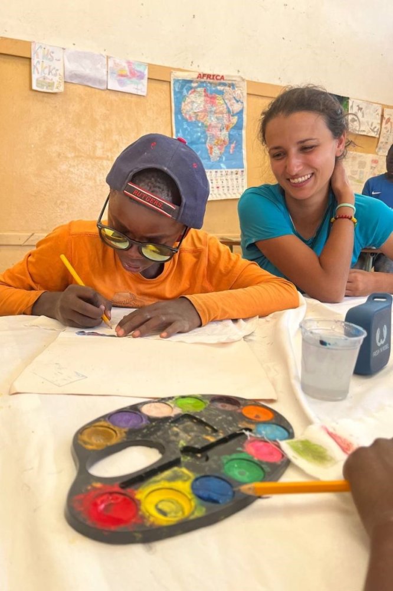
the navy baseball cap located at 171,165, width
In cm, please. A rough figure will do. 16
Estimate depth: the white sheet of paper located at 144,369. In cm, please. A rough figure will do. 86
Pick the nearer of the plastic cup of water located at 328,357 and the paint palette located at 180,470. paint palette
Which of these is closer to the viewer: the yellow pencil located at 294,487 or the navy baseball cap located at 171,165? yellow pencil
